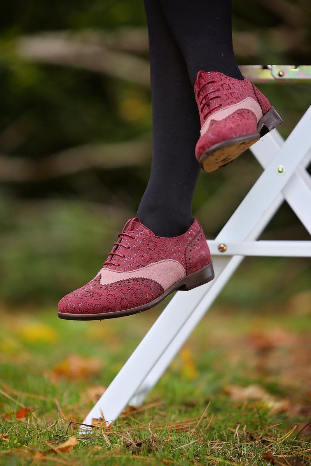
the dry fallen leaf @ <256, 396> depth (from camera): 4.5 feet
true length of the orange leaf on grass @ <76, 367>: 0.4 feet
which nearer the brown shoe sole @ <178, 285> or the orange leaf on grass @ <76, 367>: The brown shoe sole
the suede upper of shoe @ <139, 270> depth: 3.4 feet
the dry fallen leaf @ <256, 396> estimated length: 0.4 feet
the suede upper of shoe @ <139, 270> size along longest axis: 0.8 feet
